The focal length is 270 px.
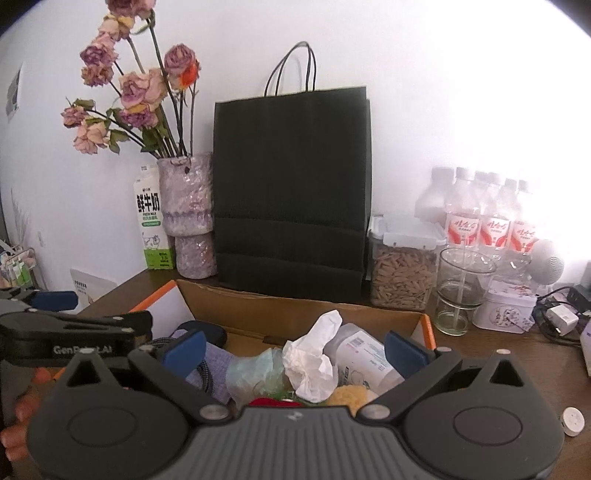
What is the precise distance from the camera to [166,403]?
55 mm

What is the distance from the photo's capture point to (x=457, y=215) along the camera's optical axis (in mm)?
378

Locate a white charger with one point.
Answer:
(562, 319)

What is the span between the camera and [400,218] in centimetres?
44.5

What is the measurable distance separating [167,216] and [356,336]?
40.3 cm

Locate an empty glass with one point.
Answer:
[461,287]

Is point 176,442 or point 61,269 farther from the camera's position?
point 61,269

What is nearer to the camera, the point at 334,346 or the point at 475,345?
the point at 334,346

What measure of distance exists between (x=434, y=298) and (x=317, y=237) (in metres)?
0.217

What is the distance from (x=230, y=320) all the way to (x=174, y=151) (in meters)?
0.310

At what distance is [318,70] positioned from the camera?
1.298 ft

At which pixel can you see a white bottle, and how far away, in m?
(363, 353), 0.235 m

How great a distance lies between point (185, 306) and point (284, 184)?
229 mm

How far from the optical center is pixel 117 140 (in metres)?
0.399

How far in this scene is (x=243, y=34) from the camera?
39.3 centimetres

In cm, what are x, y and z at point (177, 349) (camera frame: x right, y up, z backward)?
(-4.7, -3.3, -9.9)

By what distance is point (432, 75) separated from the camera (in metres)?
0.337

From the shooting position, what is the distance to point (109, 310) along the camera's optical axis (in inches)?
16.29

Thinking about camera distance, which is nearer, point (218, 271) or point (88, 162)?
point (218, 271)

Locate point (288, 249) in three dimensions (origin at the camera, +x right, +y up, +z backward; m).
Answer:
(-0.012, 0.028, -0.431)

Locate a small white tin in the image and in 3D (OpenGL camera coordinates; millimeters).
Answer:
(506, 308), at (316, -62, -320)
